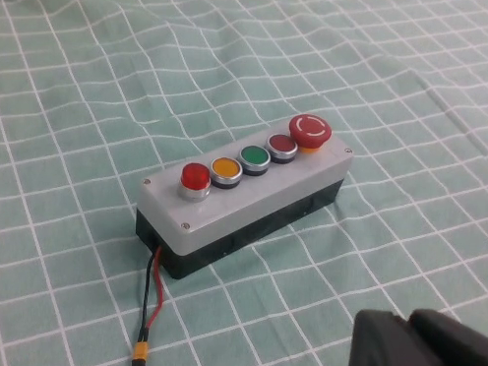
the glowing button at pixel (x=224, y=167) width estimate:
2.5cm.
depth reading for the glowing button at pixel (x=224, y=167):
51.2cm.
